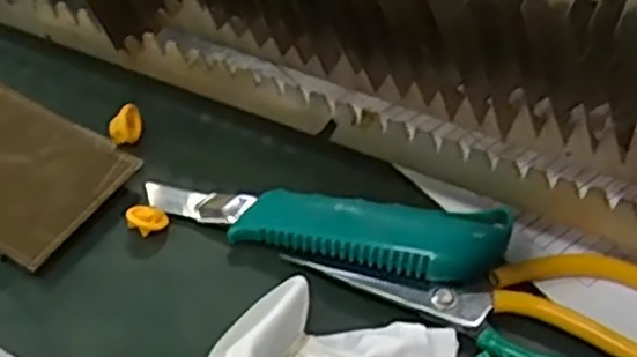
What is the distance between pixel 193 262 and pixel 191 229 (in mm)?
19

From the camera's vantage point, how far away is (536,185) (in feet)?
1.288

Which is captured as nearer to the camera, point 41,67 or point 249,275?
point 249,275

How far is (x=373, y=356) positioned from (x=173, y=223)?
124mm

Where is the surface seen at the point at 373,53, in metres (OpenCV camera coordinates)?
(0.027, -0.061, 0.412)

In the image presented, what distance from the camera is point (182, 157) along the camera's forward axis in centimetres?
46.0

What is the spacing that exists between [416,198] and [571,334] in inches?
4.11

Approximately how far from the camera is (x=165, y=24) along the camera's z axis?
1.542 ft

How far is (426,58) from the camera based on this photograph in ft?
1.307

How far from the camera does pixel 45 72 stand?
1.566 ft

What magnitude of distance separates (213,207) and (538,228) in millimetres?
163

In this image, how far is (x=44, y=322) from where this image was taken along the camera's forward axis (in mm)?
369

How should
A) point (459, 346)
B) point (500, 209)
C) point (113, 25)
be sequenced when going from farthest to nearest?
1. point (113, 25)
2. point (500, 209)
3. point (459, 346)

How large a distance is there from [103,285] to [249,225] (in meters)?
0.074

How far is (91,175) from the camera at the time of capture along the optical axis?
41.0 cm

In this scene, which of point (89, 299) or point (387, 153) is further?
point (387, 153)

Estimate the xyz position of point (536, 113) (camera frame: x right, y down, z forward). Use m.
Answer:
(0.105, -0.031, 0.406)

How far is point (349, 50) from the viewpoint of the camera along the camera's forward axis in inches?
16.48

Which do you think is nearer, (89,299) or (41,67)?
(89,299)

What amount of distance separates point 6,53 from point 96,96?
0.065 m

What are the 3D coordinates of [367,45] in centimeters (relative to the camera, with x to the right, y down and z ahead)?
(2.4, -6.5, 41.1)

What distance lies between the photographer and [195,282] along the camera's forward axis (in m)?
0.391

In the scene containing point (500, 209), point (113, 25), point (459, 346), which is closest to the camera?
point (459, 346)
